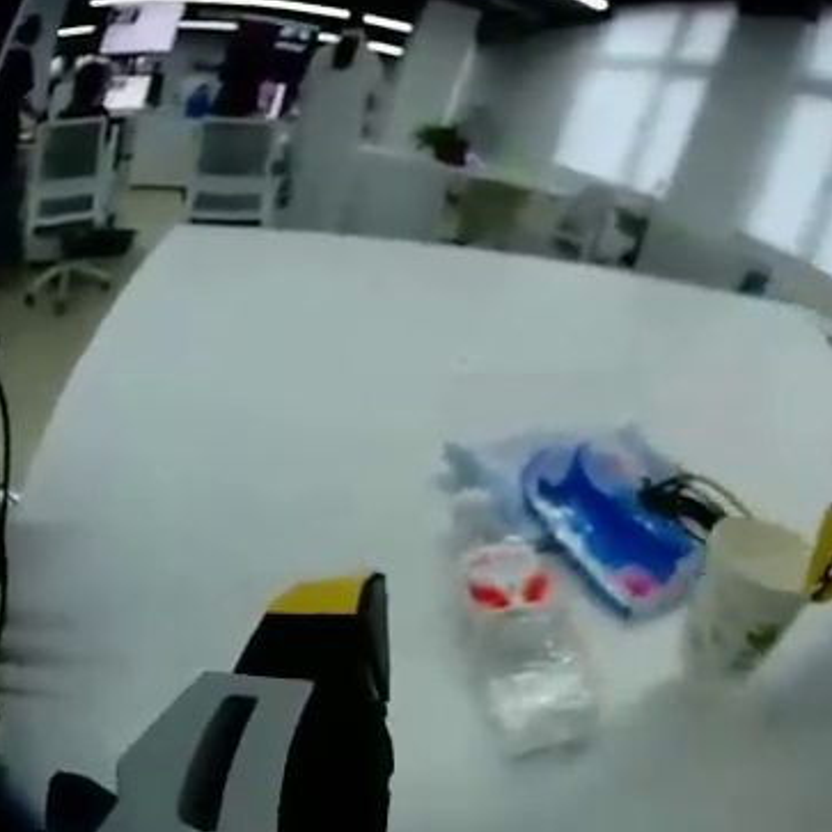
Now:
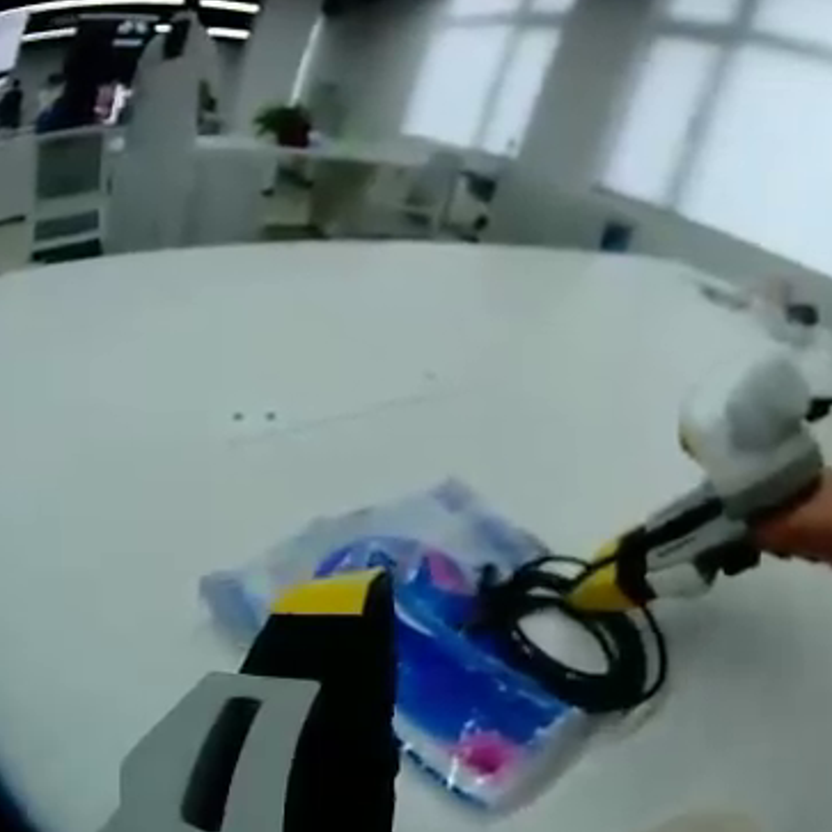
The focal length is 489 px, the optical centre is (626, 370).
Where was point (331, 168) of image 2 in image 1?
[480, 188]
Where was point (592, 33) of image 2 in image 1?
[736, 85]
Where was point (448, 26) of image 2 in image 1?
[598, 66]
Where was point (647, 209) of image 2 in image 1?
[784, 259]
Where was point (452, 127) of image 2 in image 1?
[602, 163]
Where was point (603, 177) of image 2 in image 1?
[745, 225]
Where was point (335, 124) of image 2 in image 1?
[489, 148]
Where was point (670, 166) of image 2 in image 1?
[806, 219]
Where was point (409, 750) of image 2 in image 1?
[580, 569]
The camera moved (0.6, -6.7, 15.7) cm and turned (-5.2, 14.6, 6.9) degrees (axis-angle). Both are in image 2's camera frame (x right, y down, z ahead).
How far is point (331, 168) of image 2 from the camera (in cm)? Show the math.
Match in image 1: (480, 188)
Lens distortion: too large to triangulate
Estimated depth ~ 306.9 cm
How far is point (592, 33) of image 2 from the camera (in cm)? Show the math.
Match in image 1: (736, 85)
Lens distortion: too large to triangulate
Estimated depth ~ 264.7 cm
